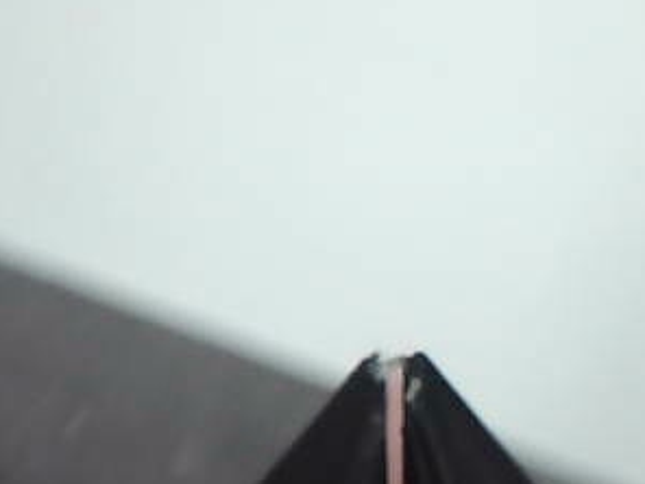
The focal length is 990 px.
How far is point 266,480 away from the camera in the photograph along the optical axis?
3.73 inches

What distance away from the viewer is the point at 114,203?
0.750 meters

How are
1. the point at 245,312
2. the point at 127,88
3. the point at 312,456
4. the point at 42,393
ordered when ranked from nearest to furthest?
the point at 312,456, the point at 42,393, the point at 127,88, the point at 245,312

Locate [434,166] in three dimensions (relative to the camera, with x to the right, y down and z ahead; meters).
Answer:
(0.087, -0.058, 0.763)

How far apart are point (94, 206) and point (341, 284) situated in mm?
195

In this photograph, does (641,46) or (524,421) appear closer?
(641,46)

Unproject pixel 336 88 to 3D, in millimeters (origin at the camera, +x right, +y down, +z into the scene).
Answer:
(10, -116, 740)

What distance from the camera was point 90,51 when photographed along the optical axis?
71.9 cm

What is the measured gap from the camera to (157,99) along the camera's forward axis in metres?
0.732

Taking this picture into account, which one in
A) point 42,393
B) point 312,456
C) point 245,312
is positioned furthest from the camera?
point 245,312

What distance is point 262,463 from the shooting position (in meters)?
0.630

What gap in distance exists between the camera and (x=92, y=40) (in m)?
0.717

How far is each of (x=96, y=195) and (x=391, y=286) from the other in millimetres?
235

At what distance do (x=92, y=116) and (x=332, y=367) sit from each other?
0.268 m

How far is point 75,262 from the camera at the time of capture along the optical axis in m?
0.761

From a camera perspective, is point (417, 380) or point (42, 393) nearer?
point (417, 380)

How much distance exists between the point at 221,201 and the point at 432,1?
0.723ft

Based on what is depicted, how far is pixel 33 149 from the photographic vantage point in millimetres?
734

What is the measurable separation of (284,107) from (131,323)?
0.638 feet

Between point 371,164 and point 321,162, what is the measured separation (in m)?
0.039

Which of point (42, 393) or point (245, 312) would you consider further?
point (245, 312)

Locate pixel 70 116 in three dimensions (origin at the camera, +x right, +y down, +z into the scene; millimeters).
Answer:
(-182, -92, 730)

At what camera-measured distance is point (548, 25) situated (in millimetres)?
740
